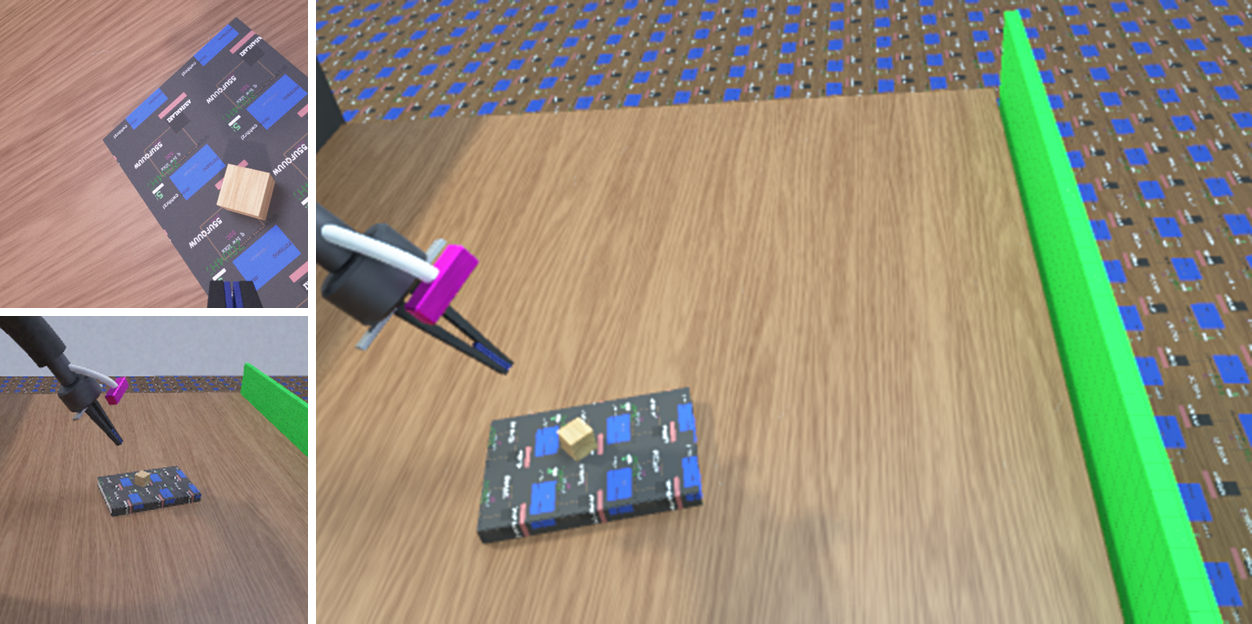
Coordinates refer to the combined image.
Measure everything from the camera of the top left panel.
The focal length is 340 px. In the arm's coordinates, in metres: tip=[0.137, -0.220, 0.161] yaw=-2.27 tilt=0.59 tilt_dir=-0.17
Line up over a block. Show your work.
Block: pixel (246, 191)
Where the gripper would land: (271, 279)
Offset right in the picture ≈ -0.009 m
Offset up in the picture ≈ 0.051 m
Picture right, in the arm's axes = (cos(yaw), sin(yaw)) = (cos(-2.27), sin(-2.27)) = (-0.644, -0.765)
Picture up, in the arm's axes = (-sin(yaw), cos(yaw)) = (0.765, -0.644)
Move = offset right * picture right + offset up * picture up = -0.009 * (-0.644, -0.765) + 0.051 * (0.765, -0.644) = (0.045, -0.026) m
Goal = tip + move = (0.137, -0.220) + (0.045, -0.026) = (0.182, -0.246) m
Distance to move = sqrt(0.045^2 + (-0.026)^2) = 0.052 m
Already lined up (within 0.02 m)? 0.052 >= 0.02, so no
